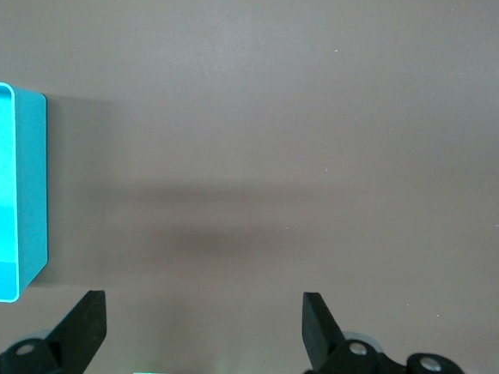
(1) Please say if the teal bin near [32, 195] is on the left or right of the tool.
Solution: Left
